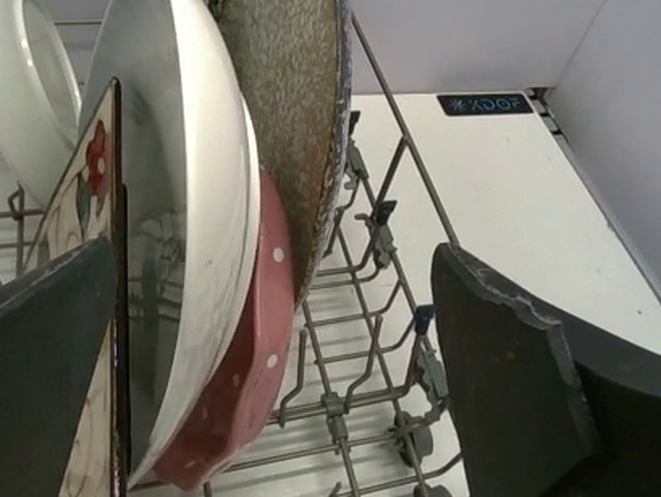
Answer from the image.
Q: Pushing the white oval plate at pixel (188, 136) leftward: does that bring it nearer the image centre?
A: no
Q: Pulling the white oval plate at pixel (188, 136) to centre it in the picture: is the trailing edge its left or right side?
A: left
